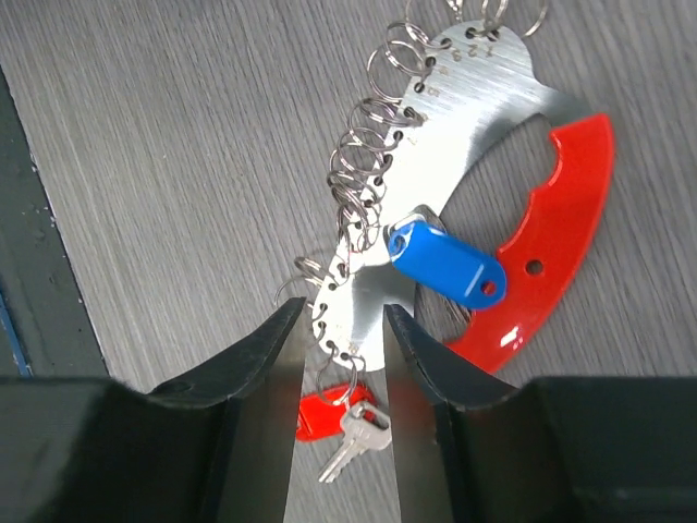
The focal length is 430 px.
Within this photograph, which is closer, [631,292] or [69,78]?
[631,292]

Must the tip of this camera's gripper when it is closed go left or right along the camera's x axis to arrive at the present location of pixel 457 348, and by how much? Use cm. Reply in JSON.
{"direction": "right", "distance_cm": 4.7}

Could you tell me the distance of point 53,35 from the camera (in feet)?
0.720

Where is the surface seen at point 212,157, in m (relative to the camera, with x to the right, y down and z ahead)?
(-0.065, -0.049, 0.202)

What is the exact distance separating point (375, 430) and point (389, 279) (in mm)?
71

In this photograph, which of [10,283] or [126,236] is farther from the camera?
[10,283]

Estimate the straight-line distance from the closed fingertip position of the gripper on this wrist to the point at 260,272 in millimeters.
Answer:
67

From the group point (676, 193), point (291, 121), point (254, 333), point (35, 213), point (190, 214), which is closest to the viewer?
point (254, 333)

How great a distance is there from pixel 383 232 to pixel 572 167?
75 mm

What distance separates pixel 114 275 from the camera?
229 mm

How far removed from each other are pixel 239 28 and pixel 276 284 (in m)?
0.116

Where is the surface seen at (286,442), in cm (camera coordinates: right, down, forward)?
(-1.6, 4.5, 10.6)

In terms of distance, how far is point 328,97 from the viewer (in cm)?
18.1

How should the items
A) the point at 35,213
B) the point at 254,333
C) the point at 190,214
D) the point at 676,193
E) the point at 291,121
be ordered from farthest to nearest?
the point at 35,213 → the point at 190,214 → the point at 291,121 → the point at 676,193 → the point at 254,333

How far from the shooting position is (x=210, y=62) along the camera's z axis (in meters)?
0.195

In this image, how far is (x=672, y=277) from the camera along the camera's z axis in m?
0.153

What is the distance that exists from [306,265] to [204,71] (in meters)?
0.102

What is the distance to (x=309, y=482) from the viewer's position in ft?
0.690

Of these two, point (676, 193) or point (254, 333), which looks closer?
point (254, 333)

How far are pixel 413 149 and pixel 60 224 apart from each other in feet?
0.651

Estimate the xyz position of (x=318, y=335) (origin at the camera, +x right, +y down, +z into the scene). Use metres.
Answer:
(-0.015, 0.034, 0.198)

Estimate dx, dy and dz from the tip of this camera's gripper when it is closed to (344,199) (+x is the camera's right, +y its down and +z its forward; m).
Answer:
(0.000, -0.045, 0.036)

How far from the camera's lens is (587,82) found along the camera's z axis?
6.02 inches

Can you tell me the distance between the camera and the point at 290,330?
0.369 ft

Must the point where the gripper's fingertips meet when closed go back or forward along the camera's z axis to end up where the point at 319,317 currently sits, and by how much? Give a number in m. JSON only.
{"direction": "forward", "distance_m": 0.047}

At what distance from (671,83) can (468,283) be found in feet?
0.320

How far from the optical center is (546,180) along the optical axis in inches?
6.34
